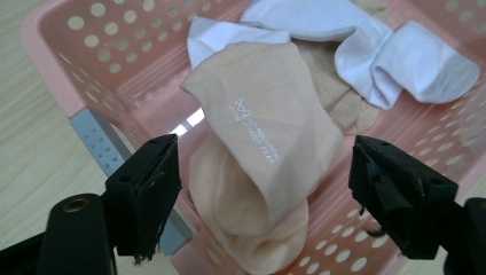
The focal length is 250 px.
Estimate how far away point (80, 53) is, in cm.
16.0
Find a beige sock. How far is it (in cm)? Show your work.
Location: (250, 85)
Endpoints: (216, 54), (294, 208)
Apparent size = sqrt((294 - 216)**2 + (208 - 54)**2) = 173 px
Physical size ~ 10.2 cm
Depth = focal length * physical size / apparent size = 250 * 10.2 / 173 = 14.7 cm
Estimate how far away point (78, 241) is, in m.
0.052
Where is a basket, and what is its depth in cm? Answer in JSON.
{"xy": [106, 45], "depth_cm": 17.0}
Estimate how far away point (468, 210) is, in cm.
6.0
